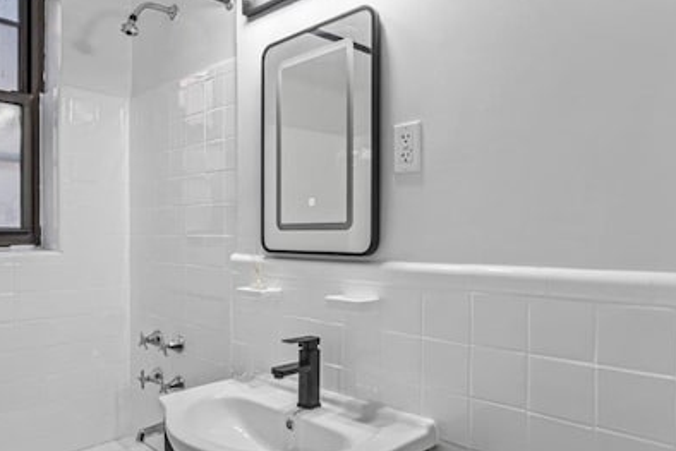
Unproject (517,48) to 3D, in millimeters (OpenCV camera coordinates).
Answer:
(351, -353, 1180)

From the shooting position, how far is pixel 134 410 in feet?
7.24

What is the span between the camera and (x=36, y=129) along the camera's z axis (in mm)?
2103

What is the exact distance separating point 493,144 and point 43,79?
1.83 m

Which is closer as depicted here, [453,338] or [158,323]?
[453,338]

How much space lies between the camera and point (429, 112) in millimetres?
1299

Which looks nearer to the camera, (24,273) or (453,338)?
(453,338)

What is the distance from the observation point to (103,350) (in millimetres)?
2171

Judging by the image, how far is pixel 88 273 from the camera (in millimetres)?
2120

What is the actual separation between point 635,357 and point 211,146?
1366 millimetres

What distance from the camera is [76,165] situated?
81.9 inches

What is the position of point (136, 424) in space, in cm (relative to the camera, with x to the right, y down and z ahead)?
(-86, 85, 221)

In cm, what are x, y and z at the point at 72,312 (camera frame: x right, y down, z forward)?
(-108, 36, 208)

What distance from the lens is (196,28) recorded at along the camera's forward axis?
1.95m

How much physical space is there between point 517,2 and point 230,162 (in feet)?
3.20

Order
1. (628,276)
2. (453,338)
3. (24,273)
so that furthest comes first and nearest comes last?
(24,273) > (453,338) > (628,276)

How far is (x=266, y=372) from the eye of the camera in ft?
5.35

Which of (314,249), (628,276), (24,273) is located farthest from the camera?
(24,273)

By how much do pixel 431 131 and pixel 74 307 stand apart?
159 centimetres

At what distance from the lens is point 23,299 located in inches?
75.7

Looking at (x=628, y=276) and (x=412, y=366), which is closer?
(x=628, y=276)

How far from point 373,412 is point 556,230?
1.95ft

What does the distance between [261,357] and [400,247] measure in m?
0.60
